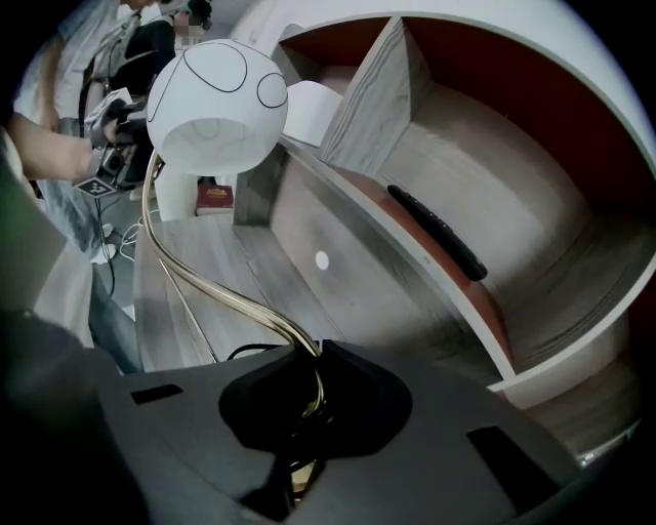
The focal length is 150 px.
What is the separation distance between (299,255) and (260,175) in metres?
0.28

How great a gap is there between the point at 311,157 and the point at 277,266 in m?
0.36

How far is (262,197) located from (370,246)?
0.41 metres

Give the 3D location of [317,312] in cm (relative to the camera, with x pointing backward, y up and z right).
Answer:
(-43.2, -14.4, -3.1)

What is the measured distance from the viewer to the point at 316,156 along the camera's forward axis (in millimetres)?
175

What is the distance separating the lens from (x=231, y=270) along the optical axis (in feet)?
1.29

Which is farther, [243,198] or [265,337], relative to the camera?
[243,198]

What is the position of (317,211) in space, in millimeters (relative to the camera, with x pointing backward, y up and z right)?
(-375, 126, -27)

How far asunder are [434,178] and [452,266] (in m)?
0.15

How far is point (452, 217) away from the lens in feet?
0.62

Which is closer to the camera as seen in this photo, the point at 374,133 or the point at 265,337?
the point at 374,133

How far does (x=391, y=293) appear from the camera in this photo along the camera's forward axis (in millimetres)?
287

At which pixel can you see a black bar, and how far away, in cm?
[436, 235], 15.6 cm

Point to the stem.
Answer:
(216, 292)

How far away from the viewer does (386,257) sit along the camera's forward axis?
0.28 metres

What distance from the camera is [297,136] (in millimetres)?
220

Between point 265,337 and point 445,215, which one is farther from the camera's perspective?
point 265,337

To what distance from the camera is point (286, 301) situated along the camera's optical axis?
1.355ft

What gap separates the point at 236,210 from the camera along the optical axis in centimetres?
46.5

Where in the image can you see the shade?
(216, 97)
